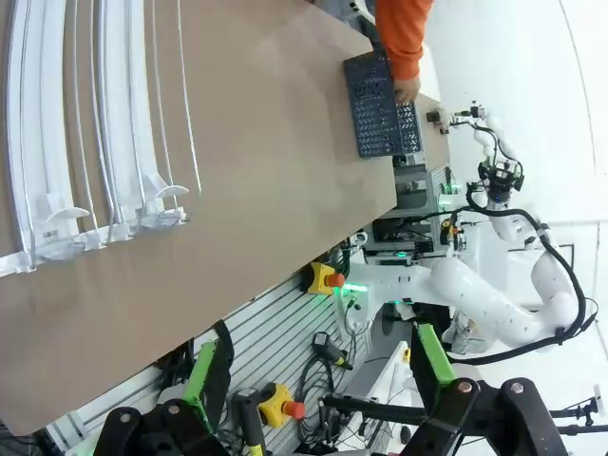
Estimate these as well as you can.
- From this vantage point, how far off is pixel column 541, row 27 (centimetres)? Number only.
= 288.8
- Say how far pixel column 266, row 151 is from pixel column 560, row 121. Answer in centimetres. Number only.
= 413.6
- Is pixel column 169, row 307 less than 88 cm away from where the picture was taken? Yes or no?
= Yes.
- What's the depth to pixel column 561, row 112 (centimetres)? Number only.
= 305.8
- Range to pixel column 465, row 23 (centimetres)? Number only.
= 340.7
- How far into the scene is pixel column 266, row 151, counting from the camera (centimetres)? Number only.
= 57.2
